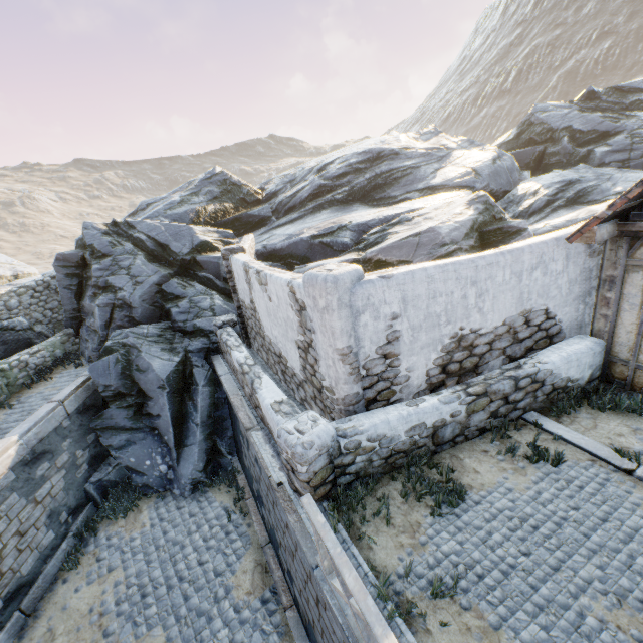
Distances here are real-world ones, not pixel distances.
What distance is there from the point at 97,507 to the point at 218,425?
4.07 m

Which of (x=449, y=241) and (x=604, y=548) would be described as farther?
(x=449, y=241)

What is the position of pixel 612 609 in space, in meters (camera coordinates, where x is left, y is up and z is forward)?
(-2.90, -2.87, 3.21)

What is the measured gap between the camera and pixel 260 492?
25.0ft

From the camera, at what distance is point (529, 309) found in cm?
570

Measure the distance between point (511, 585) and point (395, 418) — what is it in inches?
86.5

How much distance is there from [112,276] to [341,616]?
38.1ft

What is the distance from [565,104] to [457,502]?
2501 cm

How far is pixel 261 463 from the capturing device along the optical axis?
5.85m

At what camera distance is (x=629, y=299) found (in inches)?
211

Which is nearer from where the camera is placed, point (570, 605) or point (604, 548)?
point (570, 605)

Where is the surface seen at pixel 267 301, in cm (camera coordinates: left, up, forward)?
(119, 43, 711)

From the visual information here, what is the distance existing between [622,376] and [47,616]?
1278 centimetres

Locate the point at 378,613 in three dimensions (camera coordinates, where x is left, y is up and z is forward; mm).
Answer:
(-445, -2285, 2518)

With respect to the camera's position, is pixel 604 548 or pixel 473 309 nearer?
pixel 604 548

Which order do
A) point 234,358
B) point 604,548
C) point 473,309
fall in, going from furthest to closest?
point 234,358 → point 473,309 → point 604,548

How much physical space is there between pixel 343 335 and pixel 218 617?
659cm

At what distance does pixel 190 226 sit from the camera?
1282 centimetres

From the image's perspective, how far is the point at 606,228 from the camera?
484 cm

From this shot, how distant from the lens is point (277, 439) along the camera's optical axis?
15.5 feet

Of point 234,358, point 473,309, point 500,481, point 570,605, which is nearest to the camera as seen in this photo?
point 570,605

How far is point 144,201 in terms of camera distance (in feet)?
66.4

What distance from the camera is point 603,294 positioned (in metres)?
5.66
